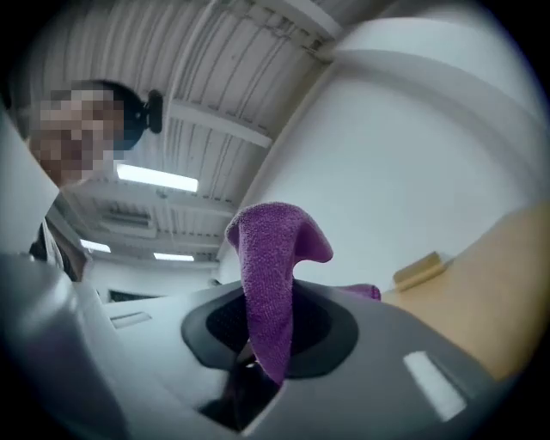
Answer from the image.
<question>Could you check if the spot at 298,126 is closer to the camera than 2 m? Format: JSON</question>
<answer>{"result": true}</answer>
<question>What's the range from the camera to the spot at 222,224? Measure in metres. Format: JSON</question>
<answer>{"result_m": 3.28}</answer>
<question>How far away from the viewer does the spot at 343,238 sit? Measure in metres. Format: JSON</question>
<answer>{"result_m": 0.82}</answer>
<question>The spot at 320,222 and the spot at 228,119: which is further from the camera? Format: JSON</question>
<answer>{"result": "spot at 228,119"}</answer>
<question>distance camera the spot at 235,113
Measure in metres. Format: JSON</question>
<answer>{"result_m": 1.37}</answer>
<question>how far apart the spot at 296,154 and the spot at 235,113
Measure in metres. Format: JSON</question>
<answer>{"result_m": 0.98}</answer>
<question>What's the camera's distance to the spot at 296,154? Measure in metres. Format: JSON</question>
<answer>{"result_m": 1.31}</answer>
